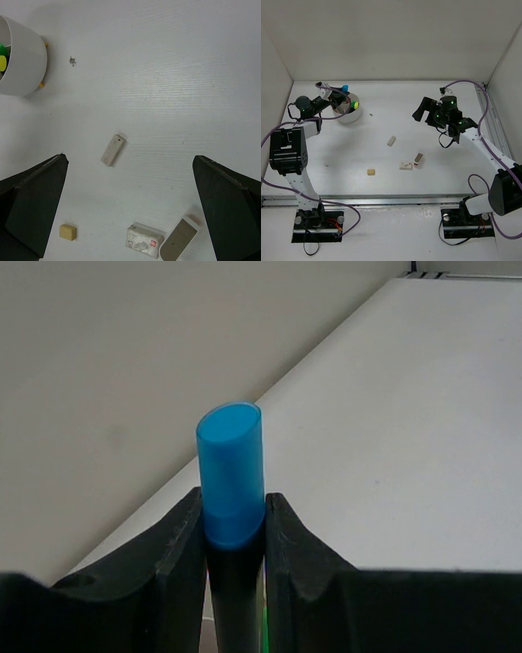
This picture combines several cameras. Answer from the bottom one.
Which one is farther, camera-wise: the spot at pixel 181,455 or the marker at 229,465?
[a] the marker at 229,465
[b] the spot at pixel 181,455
b
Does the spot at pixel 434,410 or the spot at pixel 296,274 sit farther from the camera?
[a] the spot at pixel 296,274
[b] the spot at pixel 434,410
a
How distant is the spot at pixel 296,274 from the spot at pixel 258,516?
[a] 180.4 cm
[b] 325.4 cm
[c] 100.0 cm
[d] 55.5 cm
d
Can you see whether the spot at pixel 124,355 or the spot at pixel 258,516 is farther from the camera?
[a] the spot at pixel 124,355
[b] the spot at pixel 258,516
a
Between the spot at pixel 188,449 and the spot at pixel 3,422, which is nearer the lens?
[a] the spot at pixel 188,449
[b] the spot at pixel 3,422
b
